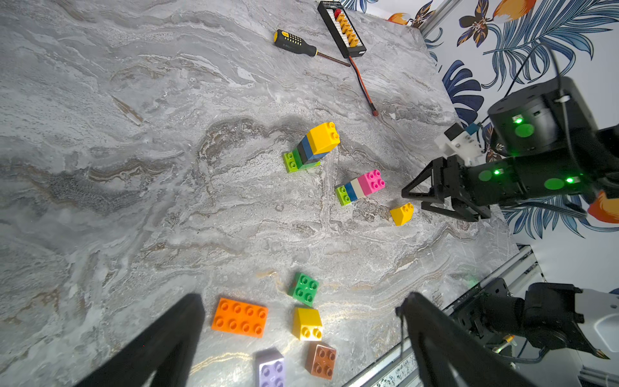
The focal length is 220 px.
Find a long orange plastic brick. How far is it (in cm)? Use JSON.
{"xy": [239, 317], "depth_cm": 26.7}
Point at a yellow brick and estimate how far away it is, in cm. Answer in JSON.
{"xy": [323, 136], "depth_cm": 30.2}
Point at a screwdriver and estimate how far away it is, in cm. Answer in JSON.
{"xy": [287, 41], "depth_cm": 42.7}
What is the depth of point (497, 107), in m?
0.275
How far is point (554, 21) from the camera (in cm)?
52.3
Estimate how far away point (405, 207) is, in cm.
41.6
